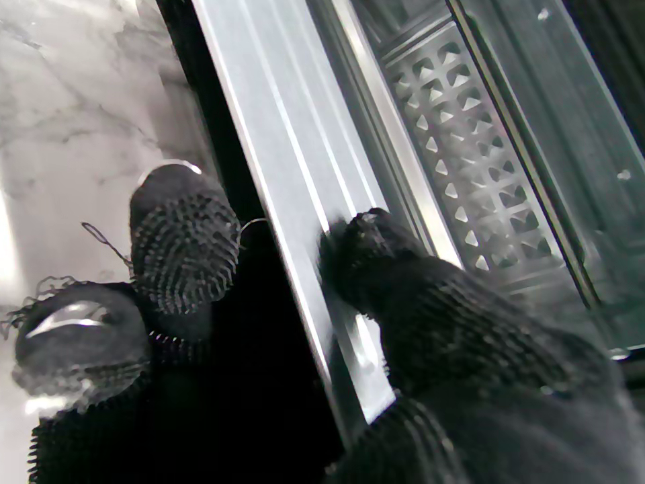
How far away does point (564, 47) sit from the point where this was shot? [cm] Just the number.
14.8

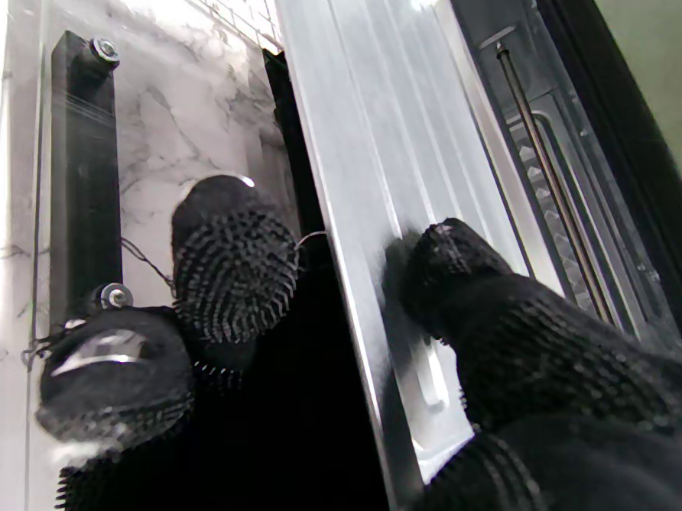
How far away does point (35, 446) sit from the point where this was shot? [cm] Just the number.
12.7

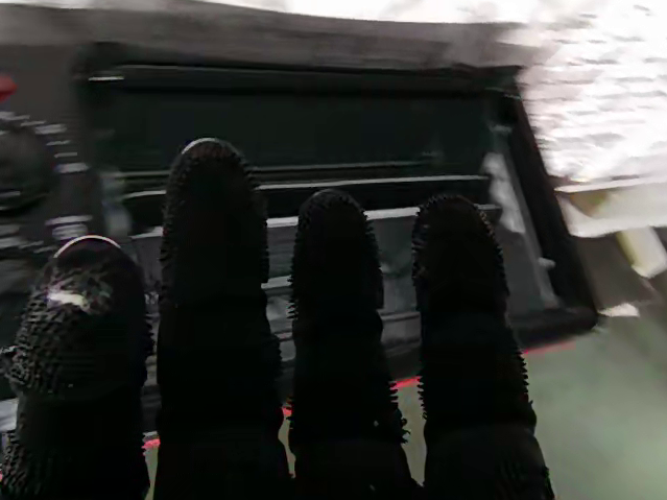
How far away does point (637, 398) sit from the point where this was shot? [cm] Just the number.
92.5

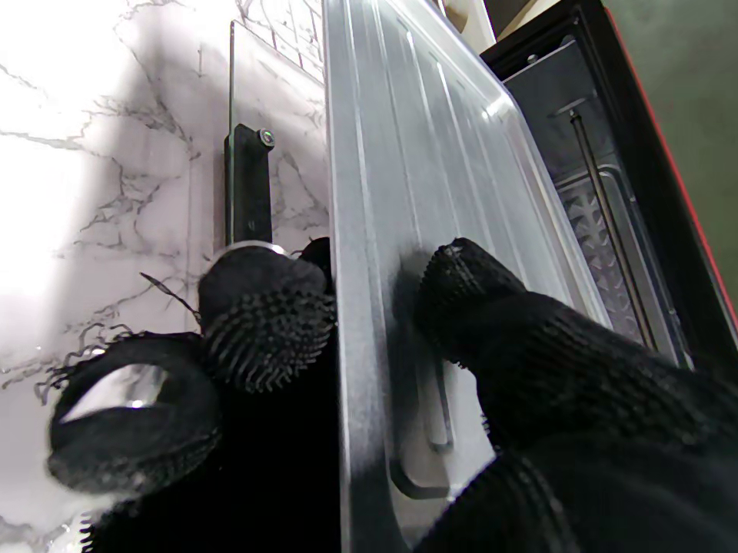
How far away does point (496, 68) sit from the point where this was shot? [cm] Just the number.
29.2

